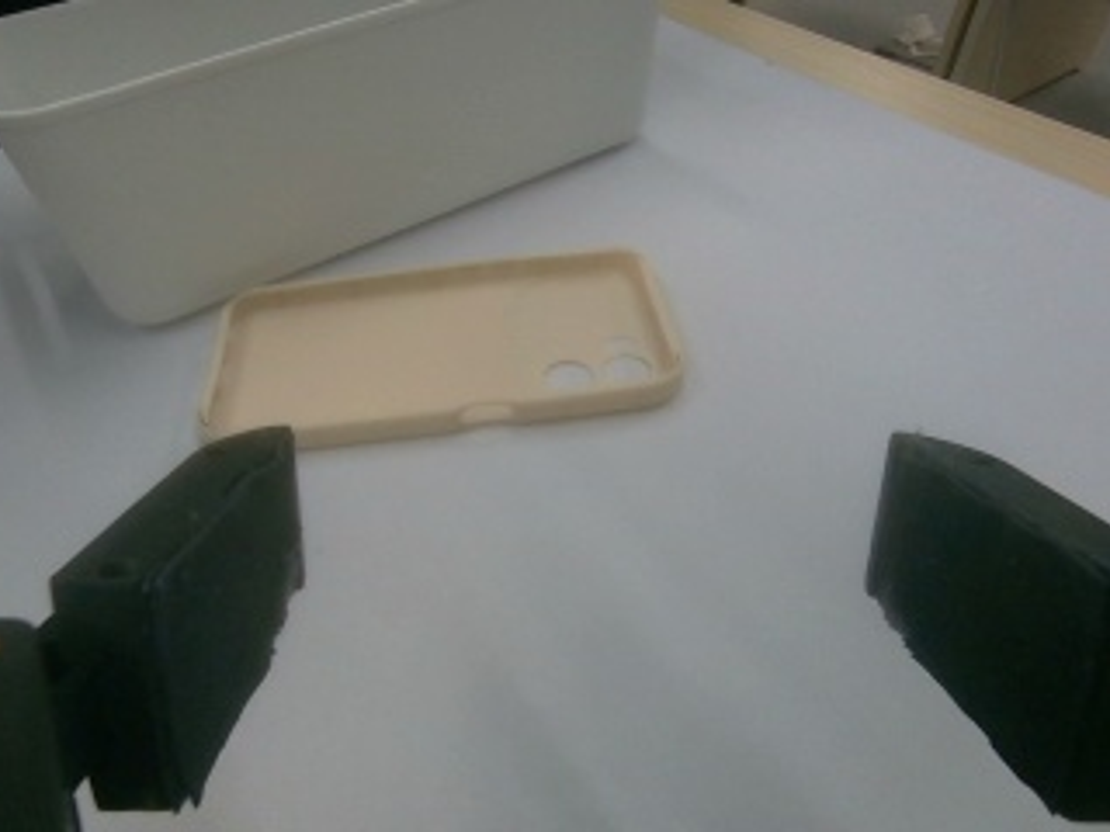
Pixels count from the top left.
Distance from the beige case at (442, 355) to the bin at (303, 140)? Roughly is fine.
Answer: 0.10 meters
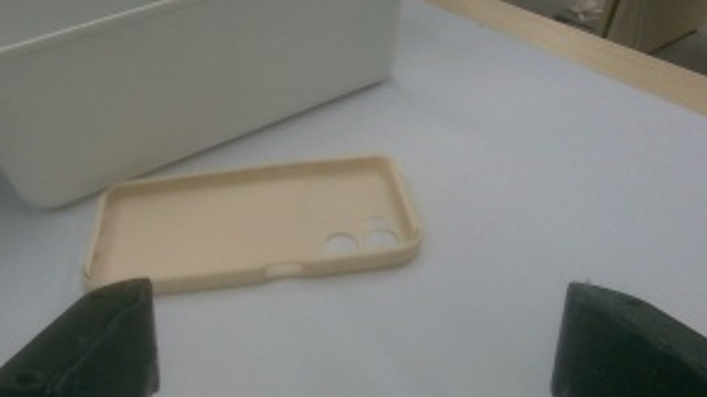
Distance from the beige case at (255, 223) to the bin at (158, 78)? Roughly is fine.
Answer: 0.09 meters
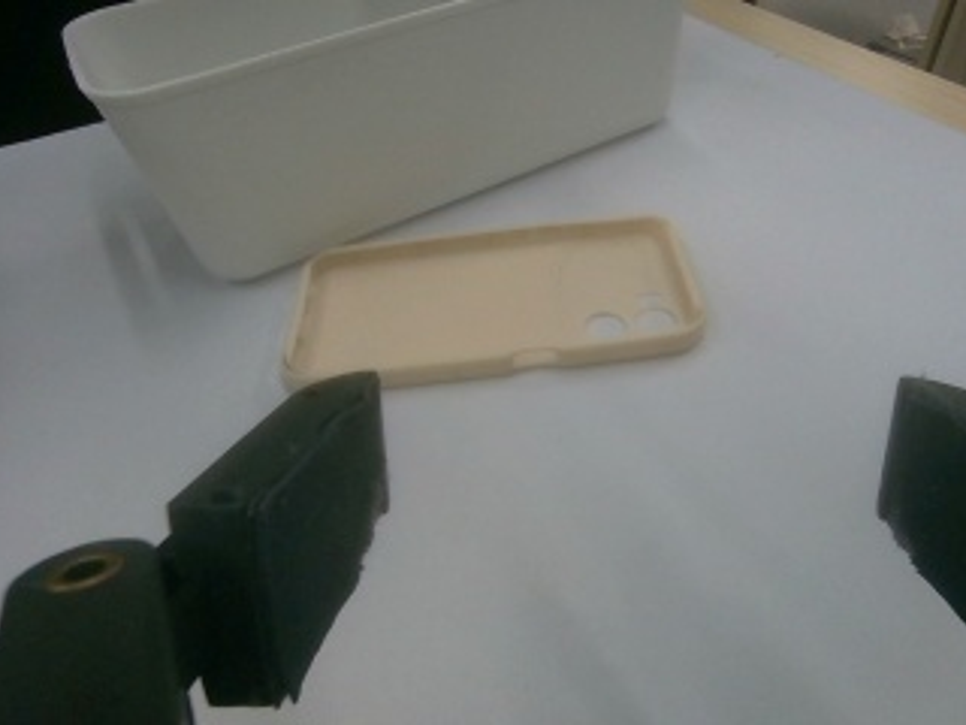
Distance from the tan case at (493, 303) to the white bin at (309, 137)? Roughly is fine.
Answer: 0.10 meters
